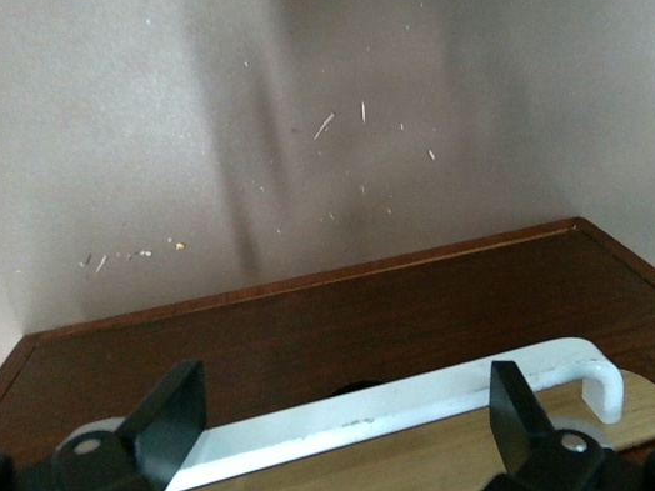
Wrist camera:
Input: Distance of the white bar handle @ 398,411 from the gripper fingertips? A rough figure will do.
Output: 2 centimetres in a straight line.
